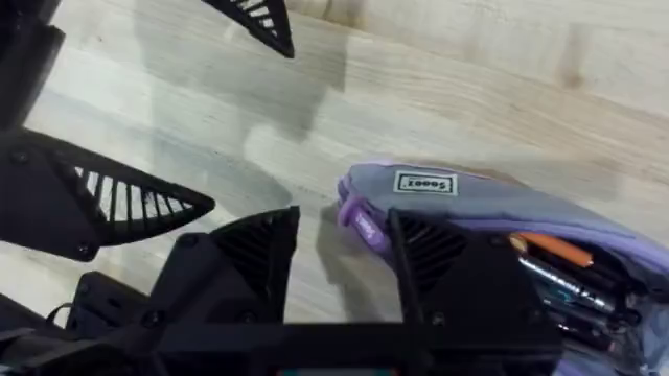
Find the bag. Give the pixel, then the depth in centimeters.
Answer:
[491,204], 23.1 centimeters

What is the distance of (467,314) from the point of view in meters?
0.11

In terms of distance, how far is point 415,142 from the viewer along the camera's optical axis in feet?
0.99

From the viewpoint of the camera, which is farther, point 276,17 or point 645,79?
point 645,79

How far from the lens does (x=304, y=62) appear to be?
324 mm

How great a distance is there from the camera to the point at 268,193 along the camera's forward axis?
0.33 m

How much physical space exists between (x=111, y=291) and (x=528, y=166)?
0.38 meters

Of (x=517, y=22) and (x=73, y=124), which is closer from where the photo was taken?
(x=517, y=22)

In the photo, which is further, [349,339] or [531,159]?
[531,159]

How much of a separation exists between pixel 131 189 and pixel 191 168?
0.16 m

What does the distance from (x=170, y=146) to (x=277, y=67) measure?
0.410 feet

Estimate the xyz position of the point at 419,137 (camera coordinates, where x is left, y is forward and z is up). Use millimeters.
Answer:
(-64, 302, 36)

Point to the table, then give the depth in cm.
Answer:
(471, 63), 29.3 cm

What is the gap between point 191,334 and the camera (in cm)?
10.1

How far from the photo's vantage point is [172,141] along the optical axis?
35.4 centimetres

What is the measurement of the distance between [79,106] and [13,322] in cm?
22.8

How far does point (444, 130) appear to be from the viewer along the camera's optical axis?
0.30 meters

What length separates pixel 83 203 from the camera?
0.17 m

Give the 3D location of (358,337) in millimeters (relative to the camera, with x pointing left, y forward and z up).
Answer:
(-5, 100, -41)
